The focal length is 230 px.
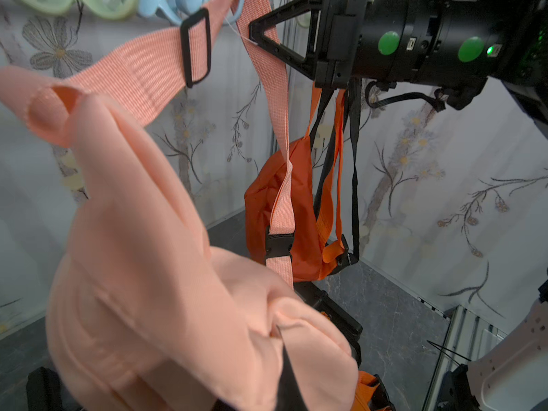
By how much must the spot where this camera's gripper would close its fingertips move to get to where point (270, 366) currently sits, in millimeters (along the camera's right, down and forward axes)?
(4, -3, -25)

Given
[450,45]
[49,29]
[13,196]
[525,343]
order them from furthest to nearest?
[13,196], [49,29], [525,343], [450,45]

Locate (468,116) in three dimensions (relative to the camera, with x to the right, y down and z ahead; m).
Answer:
(0.431, -0.187, 0.536)

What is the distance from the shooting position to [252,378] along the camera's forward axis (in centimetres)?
6.7

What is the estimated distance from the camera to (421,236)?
2.290 ft

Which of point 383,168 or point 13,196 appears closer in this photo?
point 13,196

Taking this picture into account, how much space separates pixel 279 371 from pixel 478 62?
0.770ft

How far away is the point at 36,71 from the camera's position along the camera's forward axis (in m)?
0.382

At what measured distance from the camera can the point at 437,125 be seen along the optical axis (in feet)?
1.891

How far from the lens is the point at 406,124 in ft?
2.026

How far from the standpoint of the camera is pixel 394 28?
0.174 metres

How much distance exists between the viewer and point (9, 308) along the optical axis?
1.590 ft

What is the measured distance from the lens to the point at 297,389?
64 millimetres

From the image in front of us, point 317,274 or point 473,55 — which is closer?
point 473,55

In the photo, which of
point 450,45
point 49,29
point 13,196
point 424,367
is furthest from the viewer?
point 424,367

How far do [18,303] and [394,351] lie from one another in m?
0.887

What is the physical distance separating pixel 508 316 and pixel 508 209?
28.9 centimetres

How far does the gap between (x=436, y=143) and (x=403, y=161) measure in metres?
0.081

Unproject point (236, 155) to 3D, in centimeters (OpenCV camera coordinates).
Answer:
(-13.5, -16.7, 81.1)

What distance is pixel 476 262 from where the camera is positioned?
0.636 m

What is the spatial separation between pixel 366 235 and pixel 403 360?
349 mm

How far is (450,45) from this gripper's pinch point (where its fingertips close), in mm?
222

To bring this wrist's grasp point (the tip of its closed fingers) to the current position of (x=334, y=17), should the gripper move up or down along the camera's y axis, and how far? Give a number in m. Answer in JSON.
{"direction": "up", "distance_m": 0.174}

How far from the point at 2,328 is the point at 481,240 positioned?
3.726 ft

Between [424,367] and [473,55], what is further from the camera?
[424,367]

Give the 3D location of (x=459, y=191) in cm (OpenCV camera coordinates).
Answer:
(46.0, -3.3, 60.0)

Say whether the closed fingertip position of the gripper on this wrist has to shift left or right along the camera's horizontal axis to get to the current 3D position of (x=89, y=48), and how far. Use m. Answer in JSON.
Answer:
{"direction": "left", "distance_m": 0.354}
